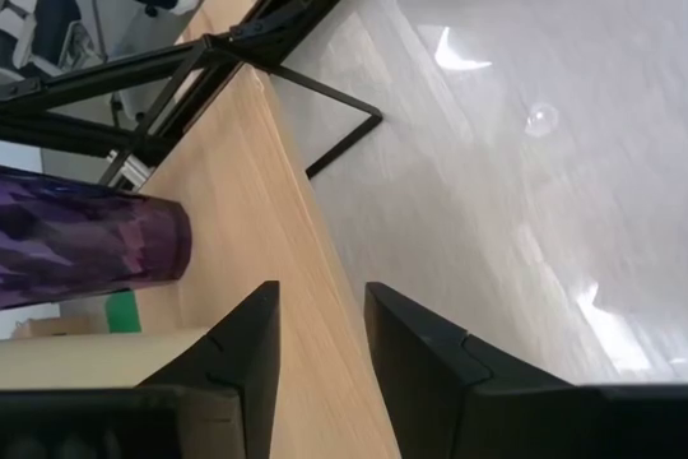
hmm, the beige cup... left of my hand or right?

Left

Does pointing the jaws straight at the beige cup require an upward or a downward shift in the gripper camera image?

Down

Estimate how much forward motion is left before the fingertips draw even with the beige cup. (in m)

0.062 m

